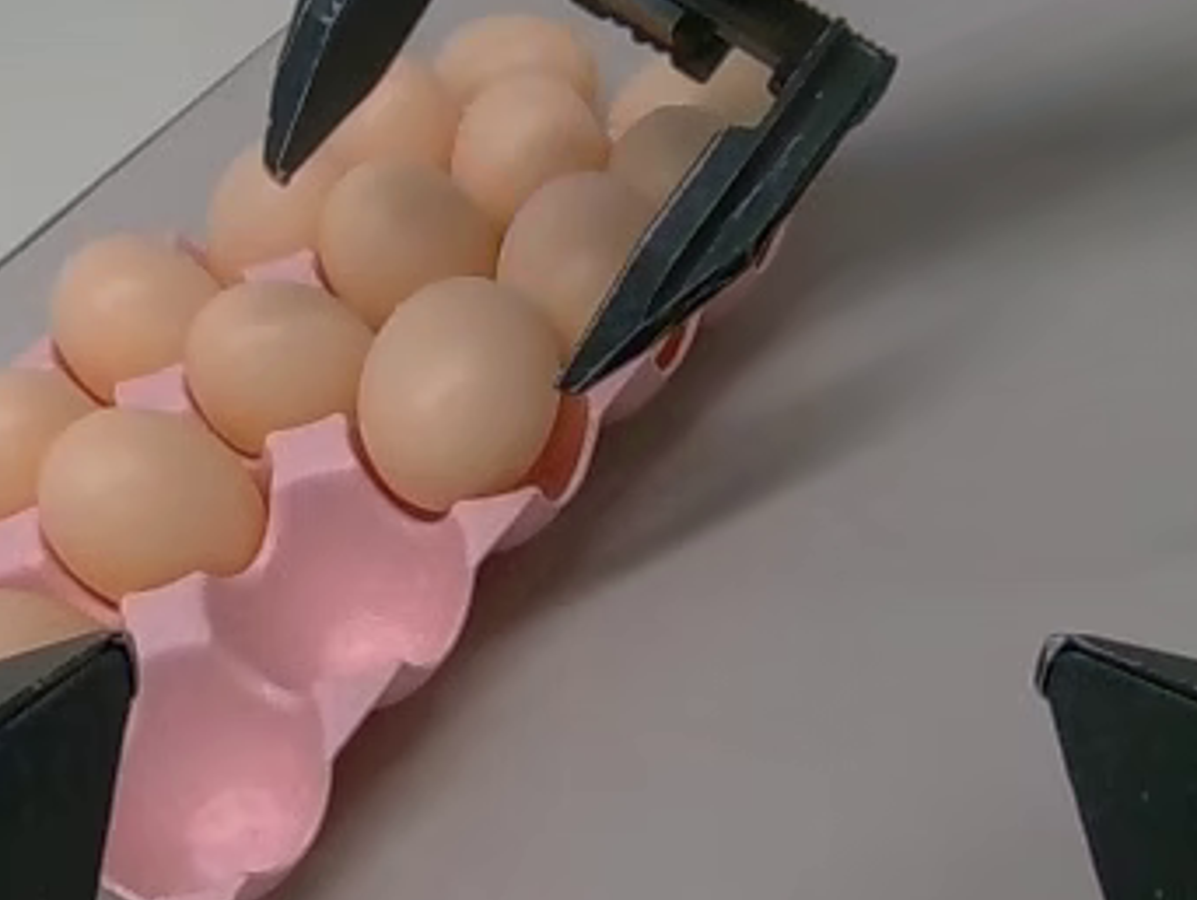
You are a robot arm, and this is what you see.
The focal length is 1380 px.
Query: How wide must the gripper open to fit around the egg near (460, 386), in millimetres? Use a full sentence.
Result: The egg near (460, 386) is approximately 38 mm in width.
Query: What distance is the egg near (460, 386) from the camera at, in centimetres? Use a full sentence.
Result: The egg near (460, 386) has a depth from the camera of 25.7 cm.
